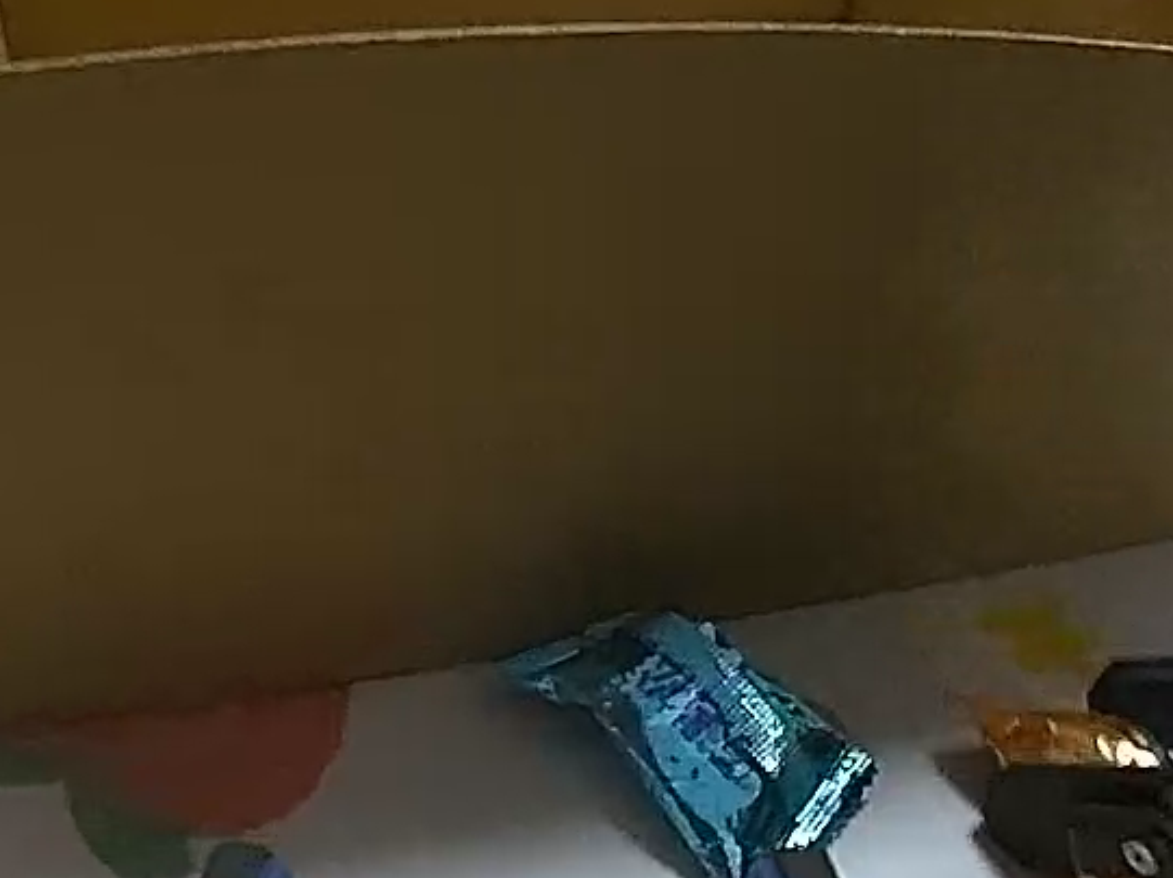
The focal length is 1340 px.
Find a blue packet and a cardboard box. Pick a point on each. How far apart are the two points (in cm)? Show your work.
Blue packet: pixel (701, 755), depth ≈ 21.3 cm
Cardboard box: pixel (538, 317), depth ≈ 19.3 cm
Gap across the image ≈ 7.2 cm
Depth gap = 21.3 − 19.3 = 2.0 cm
Straight-line distance = √(gap across the image² + depth gap²) = √(7.2² + 2.0²) = 7.5 cm
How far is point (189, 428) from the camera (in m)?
0.190
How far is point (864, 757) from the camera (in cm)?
21.9
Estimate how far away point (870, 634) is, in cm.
25.7
